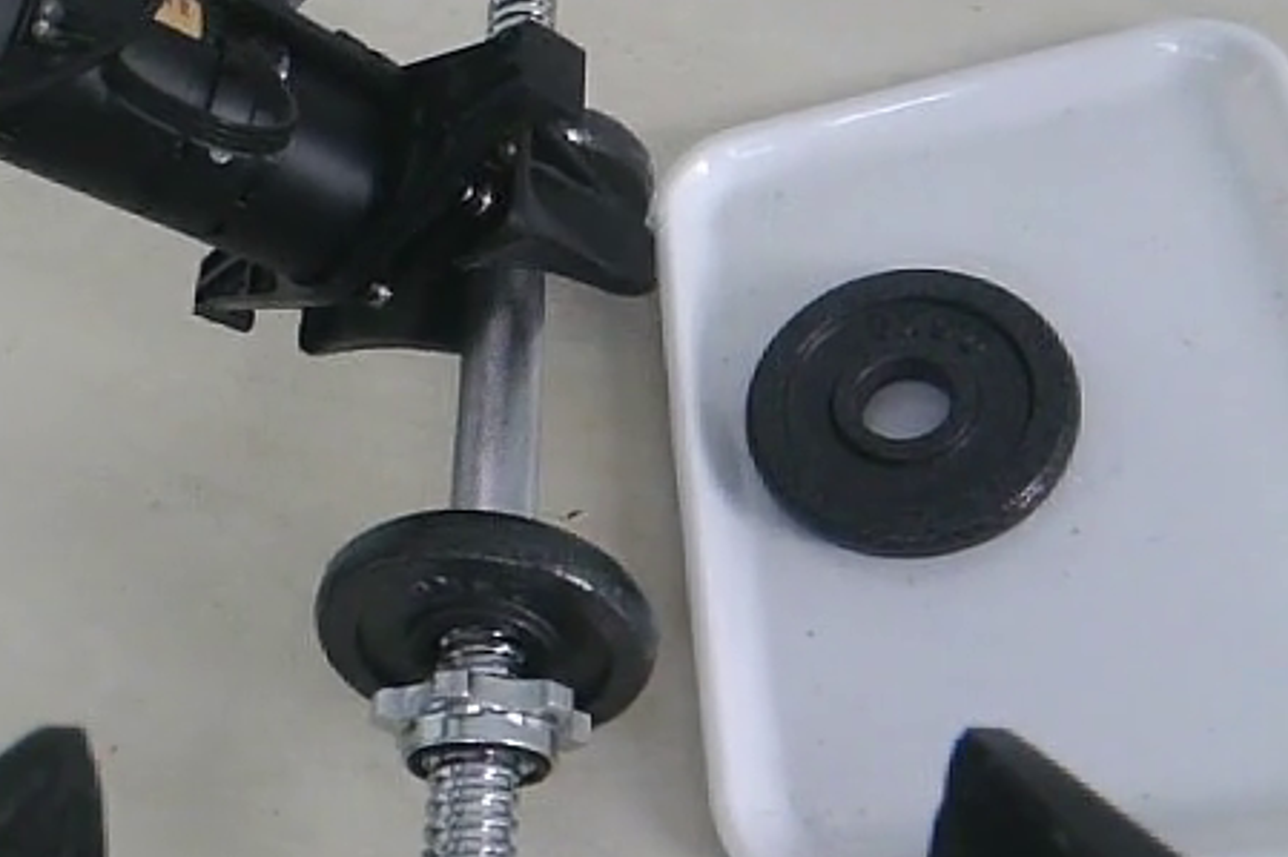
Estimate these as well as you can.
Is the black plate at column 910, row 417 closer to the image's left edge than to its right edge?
No.

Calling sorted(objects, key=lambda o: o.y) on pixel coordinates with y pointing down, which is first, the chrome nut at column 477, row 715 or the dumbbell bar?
The dumbbell bar.

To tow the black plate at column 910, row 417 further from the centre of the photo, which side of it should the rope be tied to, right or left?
Right.

